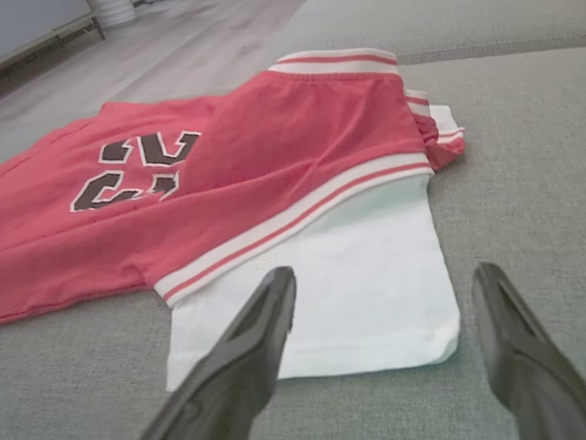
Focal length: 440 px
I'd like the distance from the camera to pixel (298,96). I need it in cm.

Roughly 27.4 cm.

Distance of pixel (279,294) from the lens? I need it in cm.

Roughly 9.6 cm.

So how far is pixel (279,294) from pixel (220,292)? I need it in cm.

Roughly 14.1 cm.

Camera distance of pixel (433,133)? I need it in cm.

Roughly 26.8 cm.

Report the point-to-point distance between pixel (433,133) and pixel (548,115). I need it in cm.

Roughly 9.8 cm.

